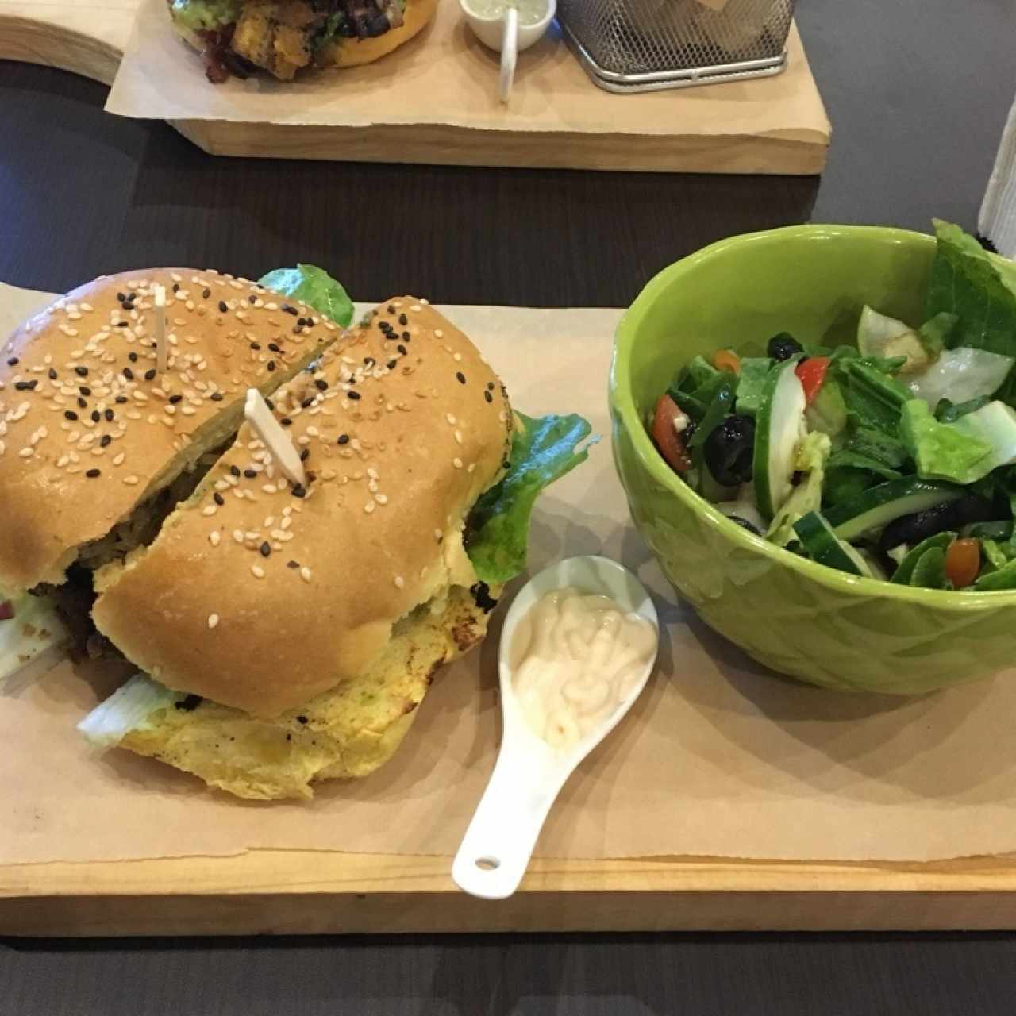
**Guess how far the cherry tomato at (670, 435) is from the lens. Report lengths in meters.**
0.465 meters

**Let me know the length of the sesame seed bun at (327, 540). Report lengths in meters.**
0.126 meters

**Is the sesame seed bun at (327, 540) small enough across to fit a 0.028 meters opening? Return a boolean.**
False

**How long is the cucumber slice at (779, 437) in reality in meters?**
0.045 meters

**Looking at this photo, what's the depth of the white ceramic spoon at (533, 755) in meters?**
0.436 meters

